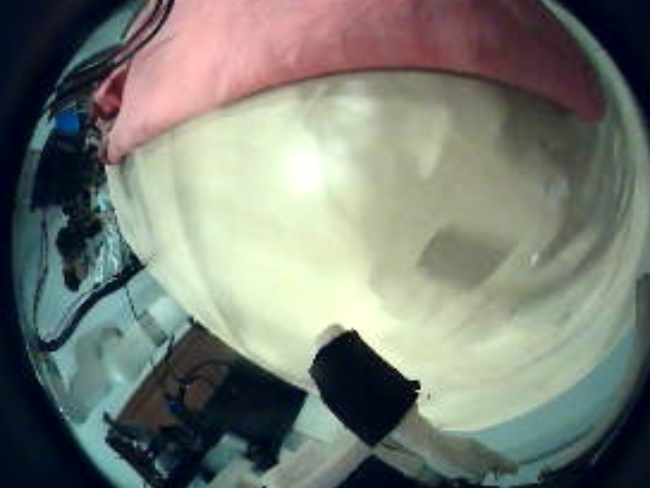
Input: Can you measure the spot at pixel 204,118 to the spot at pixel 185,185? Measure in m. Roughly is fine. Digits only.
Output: 0.06
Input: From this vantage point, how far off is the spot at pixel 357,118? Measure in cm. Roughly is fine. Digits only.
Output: 6
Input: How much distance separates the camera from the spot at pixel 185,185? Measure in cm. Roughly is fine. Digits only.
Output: 13
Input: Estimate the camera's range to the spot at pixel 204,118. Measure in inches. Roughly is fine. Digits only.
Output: 3
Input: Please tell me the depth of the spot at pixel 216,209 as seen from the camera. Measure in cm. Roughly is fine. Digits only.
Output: 12
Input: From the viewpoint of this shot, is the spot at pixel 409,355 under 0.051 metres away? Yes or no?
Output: No.
